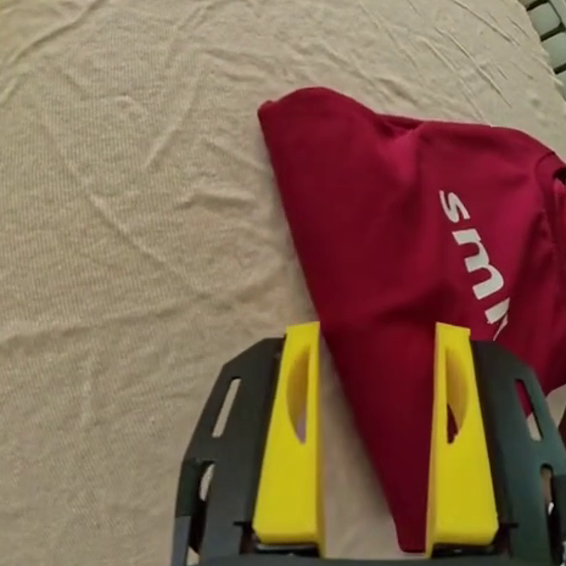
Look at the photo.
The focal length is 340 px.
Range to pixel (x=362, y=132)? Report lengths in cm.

It's roughly 17.6 centimetres from the lens.

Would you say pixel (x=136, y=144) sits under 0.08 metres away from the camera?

No

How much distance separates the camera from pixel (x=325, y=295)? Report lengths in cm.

Its depth is about 17.1 centimetres.

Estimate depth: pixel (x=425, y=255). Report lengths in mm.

Maybe 173 millimetres.

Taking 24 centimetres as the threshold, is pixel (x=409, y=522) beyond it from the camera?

No

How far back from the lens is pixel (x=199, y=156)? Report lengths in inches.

Close to 6.8 inches.

